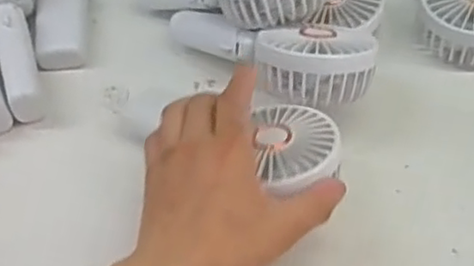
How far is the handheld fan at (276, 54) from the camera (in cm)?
49.8
